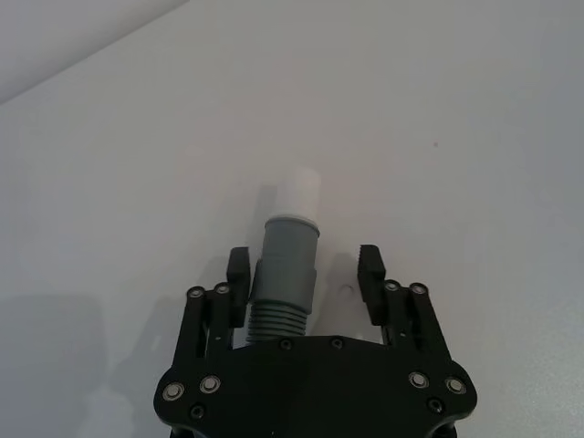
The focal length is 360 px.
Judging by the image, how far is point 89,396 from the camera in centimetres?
14.8

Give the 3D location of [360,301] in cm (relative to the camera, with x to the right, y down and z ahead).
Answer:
(3.0, 3.5, 15.7)

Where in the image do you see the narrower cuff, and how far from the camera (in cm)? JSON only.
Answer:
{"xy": [290, 251], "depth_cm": 15.3}

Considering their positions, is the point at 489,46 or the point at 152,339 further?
the point at 489,46

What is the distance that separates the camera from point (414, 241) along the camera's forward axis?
16.5cm

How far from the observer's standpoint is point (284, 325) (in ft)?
0.47

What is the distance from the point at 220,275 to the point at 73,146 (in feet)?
0.37

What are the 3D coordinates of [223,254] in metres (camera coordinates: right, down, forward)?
(-0.032, 0.016, 0.172)

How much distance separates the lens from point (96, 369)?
0.15 metres

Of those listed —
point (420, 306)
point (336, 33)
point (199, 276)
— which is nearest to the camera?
point (420, 306)

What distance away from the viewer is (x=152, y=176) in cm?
18.8

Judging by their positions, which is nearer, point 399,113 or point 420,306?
point 420,306

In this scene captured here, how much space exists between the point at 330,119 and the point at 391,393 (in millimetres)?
141

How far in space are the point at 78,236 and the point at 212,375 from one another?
120mm

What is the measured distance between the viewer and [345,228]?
0.552ft

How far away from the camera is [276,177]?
18.4 cm

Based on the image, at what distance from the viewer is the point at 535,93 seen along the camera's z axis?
19.4 centimetres

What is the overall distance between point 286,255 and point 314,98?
9.5cm
